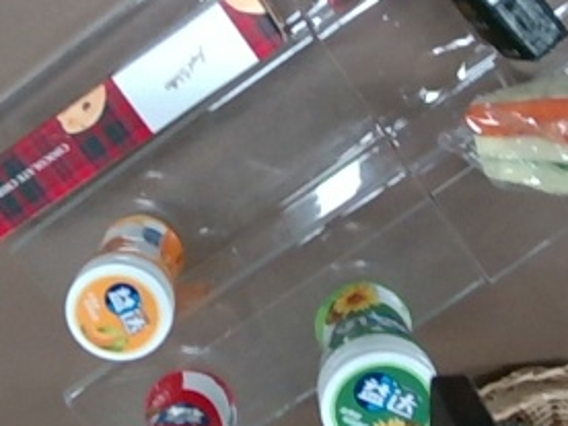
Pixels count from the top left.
the spot at (276, 194) observed depth:
22.5 inches
d(the spot at (511, 313), the spot at (470, 235)):
2.7 inches
the spot at (447, 396) distance from lens:
5.2 inches
depth reading for the spot at (470, 235):
23.0 inches
direct distance the spot at (344, 188)–the spot at (260, 182):
2.4 inches
the spot at (276, 194) / the spot at (447, 396) distance:
17.5 inches
the spot at (77, 264) z distance from camera:
23.1 inches
